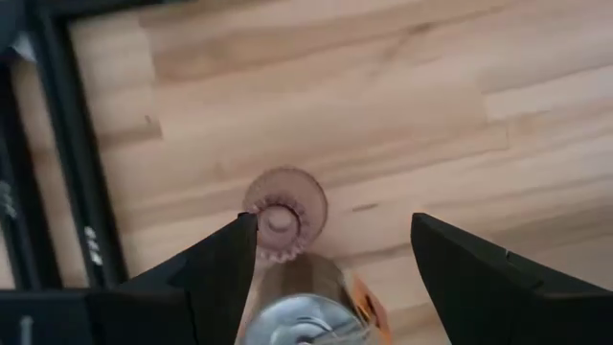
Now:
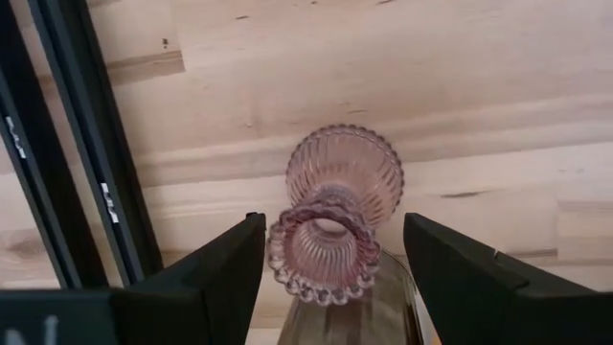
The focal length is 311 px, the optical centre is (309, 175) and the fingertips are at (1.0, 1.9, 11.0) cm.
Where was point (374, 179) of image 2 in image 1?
[306, 200]
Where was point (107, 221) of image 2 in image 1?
[89, 264]
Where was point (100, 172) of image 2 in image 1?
[86, 220]
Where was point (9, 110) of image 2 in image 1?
[6, 176]
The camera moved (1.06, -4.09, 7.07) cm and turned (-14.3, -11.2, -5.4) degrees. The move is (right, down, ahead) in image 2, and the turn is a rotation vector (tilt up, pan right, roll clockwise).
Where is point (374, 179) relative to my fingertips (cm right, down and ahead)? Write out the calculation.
Match in image 1: (306, 200)
Lens distortion: small
Corrected for the turn = (306, 200) rotated by (14.3, 11.2, 5.4) degrees = (369, 124)
Parallax in y = 124 - 179 = -55 px
Pixels from centre = 124 - 175 = -51 px
Depth = (focal length * move down - pixels from centre * move ahead) / parallax = (311 * (-4.09) - (-51) * 7.07) / (-55) = (-1271.99 - (-360.57)) / (-55) = -911.42 / (-55) = 16.6 cm
Right of the camera = (x - centre x) * depth / focal length = (374 - 309) * 16.6 / 311 = 3.5 cm
Down from the camera = (y - centre y) * depth / focal length = (179 - 175) * 16.6 / 311 = 0.2 cm
Offset = (right, down, depth) - fingertips = (3.5, 0.2, 16.6) - (1.0, 1.9, 11.0) = (2.5, -1.7, 5.6) cm
Would the fingertips close on that exact spot? no
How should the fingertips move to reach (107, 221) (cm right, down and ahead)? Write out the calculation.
Match in image 1: (89, 264)
Lens distortion: small
Corrected for the turn = (89, 264) rotated by (14.3, 11.2, 5.4) degrees = (172, 164)
Parallax in x = 172 - 107 = 65 px
Pixels from centre = 172 - 309 = -137 px
Depth = (focal length * move right - pixels from centre * move ahead) / parallax = (311 * 1.06 - (-137) * 7.07) / 65 = (329.66 - (-968.59)) / 65 = 1298.25 / 65 = 20.0 cm
Right of the camera = (x - centre x) * depth / focal length = (107 - 309) * 20.0 / 311 = -13.0 cm
Down from the camera = (y - centre y) * depth / focal length = (221 - 175) * 20.0 / 311 = 3.0 cm
Offset = (right, down, depth) - fingertips = (-13.0, 3.0, 20.0) - (1.0, 1.9, 11.0) = (-14.0, 1.1, 9.0) cm
Would the fingertips close on that exact spot? no
